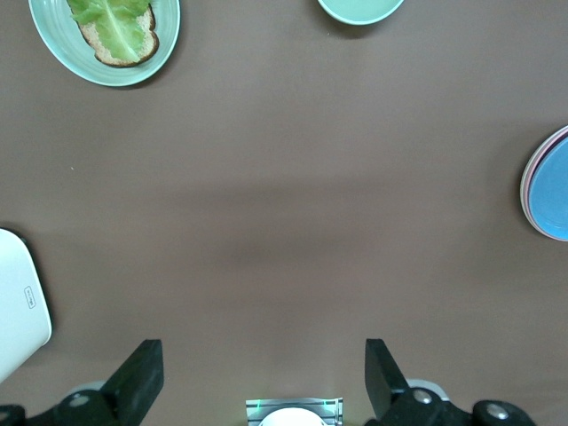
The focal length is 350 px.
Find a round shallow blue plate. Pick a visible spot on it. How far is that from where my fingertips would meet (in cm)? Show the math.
Where the fingertips would meet: at (265, 346), depth ≈ 16.4 cm
Round shallow blue plate: at (548, 182), depth ≈ 54.8 cm
Forward = object depth - fingertip depth = 54.8 - 16.4 = 38.4 cm
Right of the fingertips ≈ 43.2 cm
Down from the fingertips ≈ -11.8 cm
Straight-line distance = √(forward² + right² + down²) = √(38.4² + 43.2² + (-11.8)²) = 59.0 cm
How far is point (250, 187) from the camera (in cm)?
55.6
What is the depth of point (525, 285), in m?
0.61
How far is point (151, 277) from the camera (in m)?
0.60
